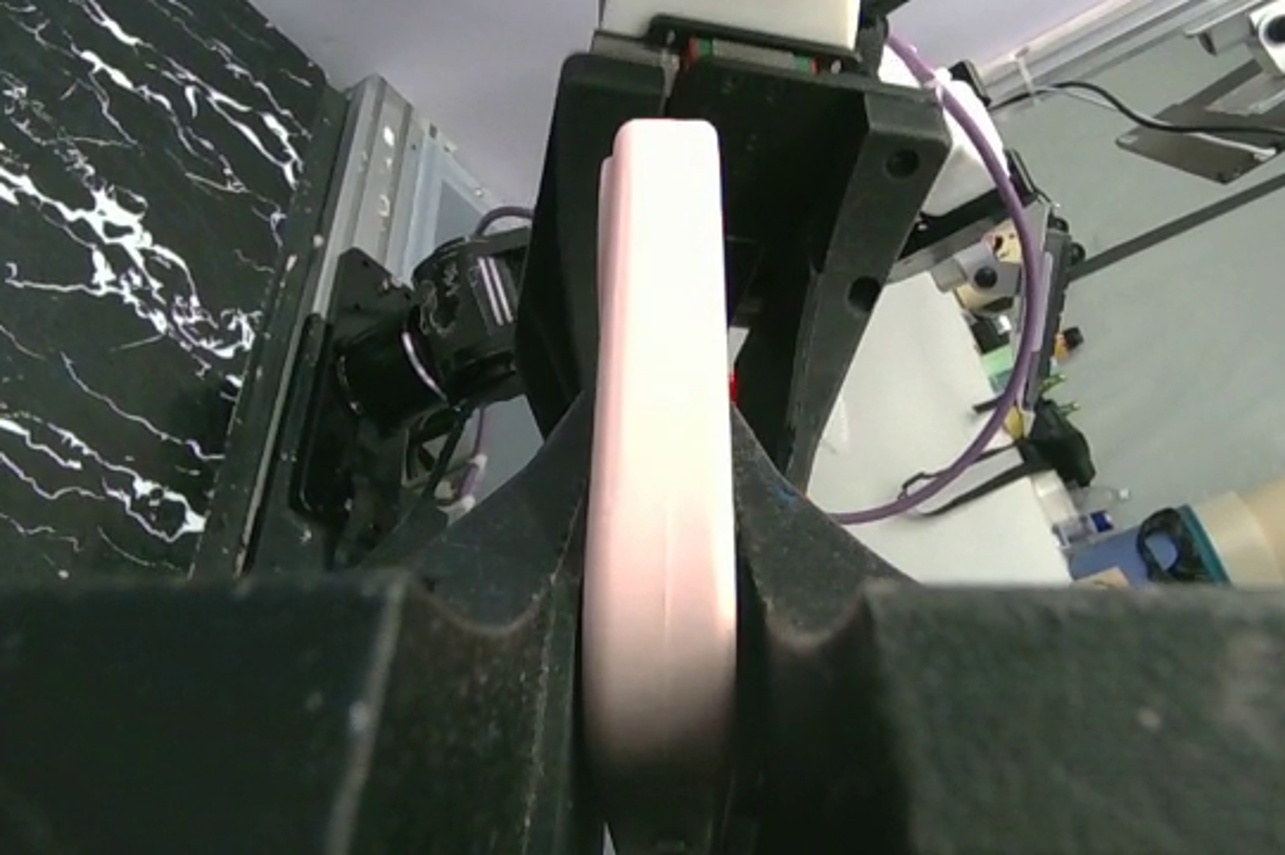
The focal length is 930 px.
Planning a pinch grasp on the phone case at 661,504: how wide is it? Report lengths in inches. 0.5
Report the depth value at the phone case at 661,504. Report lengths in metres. 0.078
